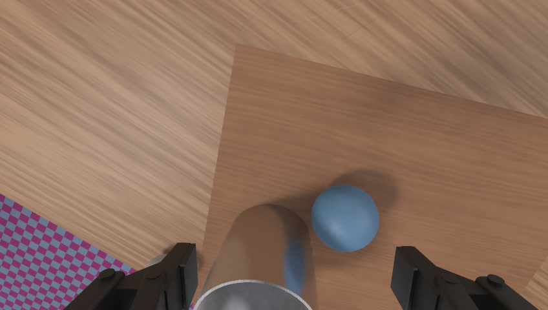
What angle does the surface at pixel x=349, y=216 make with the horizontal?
Roughly 35 deg.

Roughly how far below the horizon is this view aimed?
Roughly 70 deg.

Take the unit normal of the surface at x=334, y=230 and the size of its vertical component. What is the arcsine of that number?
Roughly 66 deg.

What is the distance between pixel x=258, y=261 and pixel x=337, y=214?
Roughly 70 millimeters.

